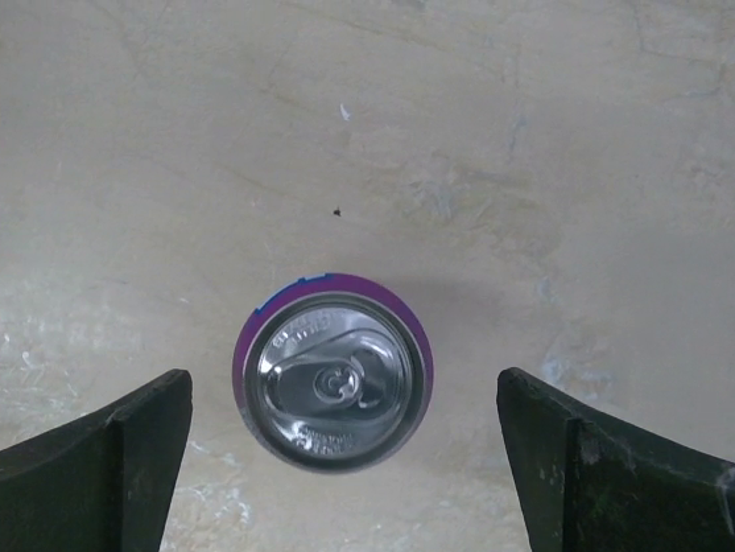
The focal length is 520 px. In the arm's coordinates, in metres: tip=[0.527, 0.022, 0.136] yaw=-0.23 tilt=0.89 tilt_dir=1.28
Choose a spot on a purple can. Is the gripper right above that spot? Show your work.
Purple can: pixel (331, 375)
Going straight down, the gripper lands at: (343, 378)
Offset right in the image ≈ -0.003 m
Offset up in the image ≈ 0.001 m
Image right, in the arm's axes = (cos(yaw), sin(yaw)) = (cos(-0.23), sin(-0.23)) = (0.974, -0.228)
Image up, in the arm's axes = (-sin(yaw), cos(yaw)) = (0.228, 0.974)
Move = offset right × image right + offset up × image up = -0.003 × (0.974, -0.228) + 0.001 × (0.228, 0.974) = (-0.003, 0.002) m
New position = tip + move = (0.527, 0.022) + (-0.003, 0.002) = (0.524, 0.024) m
Distance to move = √((-0.003)² + 0.002²) = 0.004 m
Lined up (within 0.02 m)? 0.004 < 0.02, so yes
